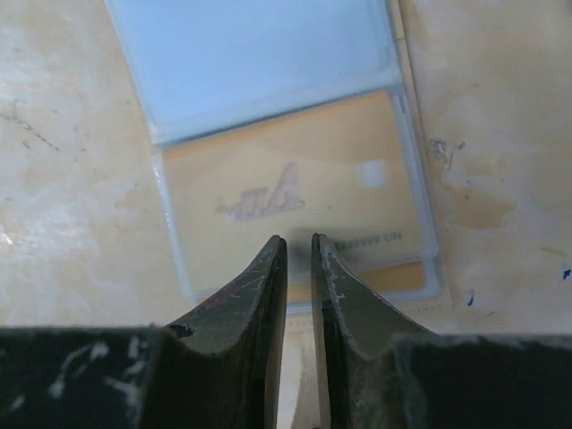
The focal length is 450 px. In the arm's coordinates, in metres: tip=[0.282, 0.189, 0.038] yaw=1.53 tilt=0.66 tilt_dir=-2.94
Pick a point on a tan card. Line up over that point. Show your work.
Tan card: pixel (299, 175)
Where the gripper would land: (302, 238)
Error right in the picture: about -0.002 m
Error up in the picture: about 0.022 m
Picture right, in the arm's axes = (cos(yaw), sin(yaw)) = (cos(1.53), sin(1.53)) = (0.041, 0.999)
Picture up, in the arm's axes = (-sin(yaw), cos(yaw)) = (-0.999, 0.041)
Move = error right * picture right + error up * picture up = -0.002 * (0.041, 0.999) + 0.022 * (-0.999, 0.041) = (-0.022, -0.001) m
Goal = tip + move = (0.282, 0.189) + (-0.022, -0.001) = (0.260, 0.188) m
Distance to move = sqrt((-0.022)^2 + (-0.001)^2) = 0.022 m
Lined up before moving (within 0.02 m)? 0.022 >= 0.02, so no
